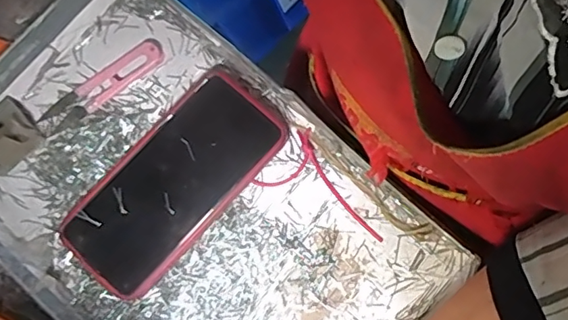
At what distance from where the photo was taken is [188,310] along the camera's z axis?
0.38 metres

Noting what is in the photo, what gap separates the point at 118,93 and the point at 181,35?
0.06 metres

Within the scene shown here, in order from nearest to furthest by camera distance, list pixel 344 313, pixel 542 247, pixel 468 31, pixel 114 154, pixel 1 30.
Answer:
pixel 468 31 < pixel 542 247 < pixel 344 313 < pixel 114 154 < pixel 1 30

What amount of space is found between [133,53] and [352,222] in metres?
0.21

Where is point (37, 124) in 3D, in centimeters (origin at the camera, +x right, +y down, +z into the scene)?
(-17.8, -2.6, 43.5)

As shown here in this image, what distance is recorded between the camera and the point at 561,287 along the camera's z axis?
23.3 cm

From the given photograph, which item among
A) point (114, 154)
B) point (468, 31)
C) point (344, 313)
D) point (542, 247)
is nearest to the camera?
point (468, 31)

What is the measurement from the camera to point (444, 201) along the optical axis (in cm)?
34.3

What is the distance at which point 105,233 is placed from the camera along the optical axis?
0.39 m

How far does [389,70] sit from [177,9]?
230 millimetres

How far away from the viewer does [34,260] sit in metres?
0.41

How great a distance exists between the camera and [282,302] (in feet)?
1.21

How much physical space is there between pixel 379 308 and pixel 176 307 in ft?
0.46

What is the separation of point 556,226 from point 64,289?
330 mm

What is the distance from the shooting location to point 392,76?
26.2cm

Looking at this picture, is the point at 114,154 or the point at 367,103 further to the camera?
the point at 114,154

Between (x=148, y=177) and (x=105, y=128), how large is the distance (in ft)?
0.20

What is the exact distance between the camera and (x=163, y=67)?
42.3cm

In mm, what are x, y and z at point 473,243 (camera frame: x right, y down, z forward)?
(123, 54, 321)

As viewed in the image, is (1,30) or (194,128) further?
(1,30)

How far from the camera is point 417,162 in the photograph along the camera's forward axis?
31.9 cm

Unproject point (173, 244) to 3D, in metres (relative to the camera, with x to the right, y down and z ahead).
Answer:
(-0.071, 0.058, 0.378)

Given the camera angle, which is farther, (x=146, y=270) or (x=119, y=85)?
(x=119, y=85)
